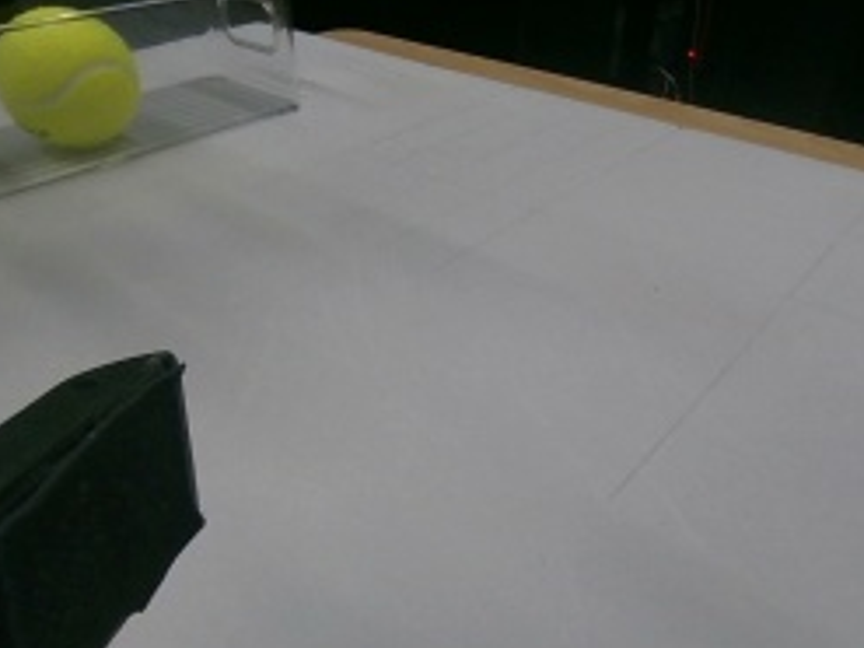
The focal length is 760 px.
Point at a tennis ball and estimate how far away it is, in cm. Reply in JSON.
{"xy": [64, 75], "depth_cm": 34.8}
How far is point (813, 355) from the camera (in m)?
0.263
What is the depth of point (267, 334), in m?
0.265
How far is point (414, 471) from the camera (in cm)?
21.3
